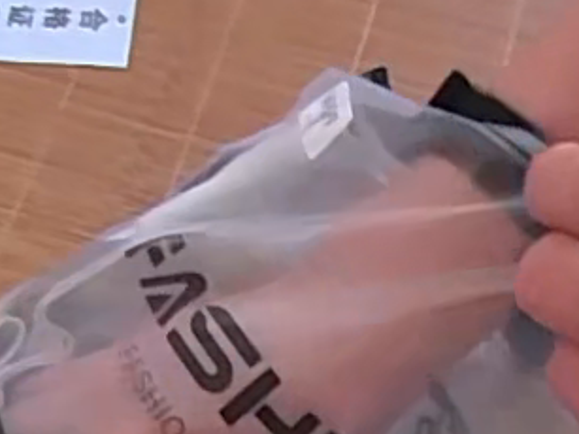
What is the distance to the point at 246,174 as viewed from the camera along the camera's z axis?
378mm

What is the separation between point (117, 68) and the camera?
0.508 meters

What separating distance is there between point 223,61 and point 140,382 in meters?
0.232

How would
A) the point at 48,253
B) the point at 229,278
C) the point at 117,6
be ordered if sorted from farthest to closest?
the point at 117,6 > the point at 48,253 > the point at 229,278

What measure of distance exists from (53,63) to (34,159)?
49 millimetres

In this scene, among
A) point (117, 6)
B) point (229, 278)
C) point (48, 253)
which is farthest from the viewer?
point (117, 6)

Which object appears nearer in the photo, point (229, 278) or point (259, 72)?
point (229, 278)

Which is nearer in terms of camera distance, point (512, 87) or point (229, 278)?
point (229, 278)

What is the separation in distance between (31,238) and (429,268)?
229 millimetres

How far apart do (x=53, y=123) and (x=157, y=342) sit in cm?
21.1

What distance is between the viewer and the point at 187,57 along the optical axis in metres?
0.513

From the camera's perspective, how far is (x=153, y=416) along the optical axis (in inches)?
12.01

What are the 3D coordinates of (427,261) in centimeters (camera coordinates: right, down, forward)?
(3.7, 1.2, 29.9)

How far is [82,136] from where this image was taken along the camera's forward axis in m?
0.496

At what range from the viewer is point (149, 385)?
0.309 meters

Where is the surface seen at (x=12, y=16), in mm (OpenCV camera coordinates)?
(-131, -95, 519)

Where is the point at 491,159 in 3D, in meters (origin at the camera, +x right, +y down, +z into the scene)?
(0.054, -0.015, 0.300)

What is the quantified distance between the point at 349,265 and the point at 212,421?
0.057 m

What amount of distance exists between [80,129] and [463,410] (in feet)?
0.718

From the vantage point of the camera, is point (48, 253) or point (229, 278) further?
point (48, 253)

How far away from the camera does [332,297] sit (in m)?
0.308

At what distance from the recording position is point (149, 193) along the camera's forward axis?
1.583 ft

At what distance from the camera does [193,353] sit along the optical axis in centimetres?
30.9
